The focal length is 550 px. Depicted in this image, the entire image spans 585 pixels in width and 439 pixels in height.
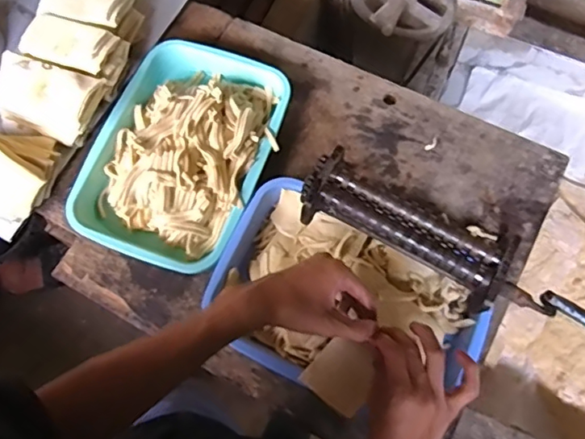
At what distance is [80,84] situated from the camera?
698 mm

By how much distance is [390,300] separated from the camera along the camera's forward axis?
0.653m

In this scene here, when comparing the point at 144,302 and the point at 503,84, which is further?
the point at 503,84

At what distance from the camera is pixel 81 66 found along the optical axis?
0.711 meters

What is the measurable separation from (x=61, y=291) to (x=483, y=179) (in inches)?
48.11

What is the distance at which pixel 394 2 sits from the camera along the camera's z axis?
3.265ft

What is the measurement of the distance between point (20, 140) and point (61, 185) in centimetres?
8.0

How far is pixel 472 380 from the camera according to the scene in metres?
0.519

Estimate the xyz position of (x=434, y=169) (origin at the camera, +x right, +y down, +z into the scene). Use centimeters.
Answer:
(19.2, -6.9, 74.9)

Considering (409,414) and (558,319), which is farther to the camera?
(558,319)

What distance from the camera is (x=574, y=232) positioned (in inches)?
59.00

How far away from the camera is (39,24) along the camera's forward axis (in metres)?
0.742

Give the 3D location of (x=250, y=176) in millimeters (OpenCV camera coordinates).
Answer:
(-55, -57, 710)

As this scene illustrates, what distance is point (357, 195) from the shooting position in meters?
0.477

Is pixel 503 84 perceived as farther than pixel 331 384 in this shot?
Yes

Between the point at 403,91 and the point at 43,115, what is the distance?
1.631 ft

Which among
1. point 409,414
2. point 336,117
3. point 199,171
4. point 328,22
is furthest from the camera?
point 328,22

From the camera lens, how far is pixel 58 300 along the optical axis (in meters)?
1.523

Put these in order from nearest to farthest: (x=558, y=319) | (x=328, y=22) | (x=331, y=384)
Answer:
(x=331, y=384) < (x=328, y=22) < (x=558, y=319)

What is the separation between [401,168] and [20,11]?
0.648 meters

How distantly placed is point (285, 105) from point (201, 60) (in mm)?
156

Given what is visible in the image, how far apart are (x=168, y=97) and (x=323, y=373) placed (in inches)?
15.80

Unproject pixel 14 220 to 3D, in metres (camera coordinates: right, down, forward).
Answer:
(-0.370, 0.000, 0.727)
